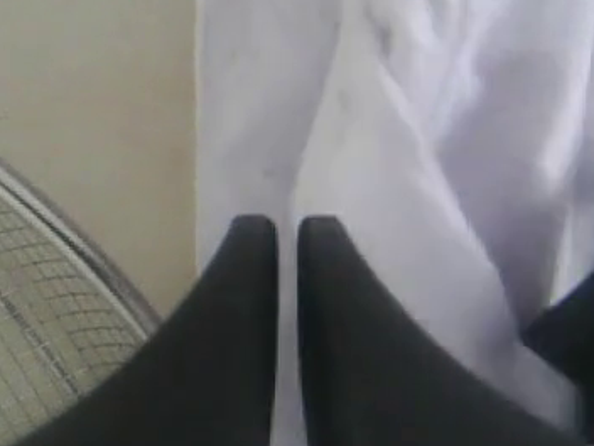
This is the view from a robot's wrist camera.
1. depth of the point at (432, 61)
264 mm
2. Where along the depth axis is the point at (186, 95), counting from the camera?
258 mm
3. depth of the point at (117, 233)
265 mm
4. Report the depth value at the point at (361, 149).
259 mm
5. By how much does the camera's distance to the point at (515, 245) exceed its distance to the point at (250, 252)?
163 mm
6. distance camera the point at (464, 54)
267 mm
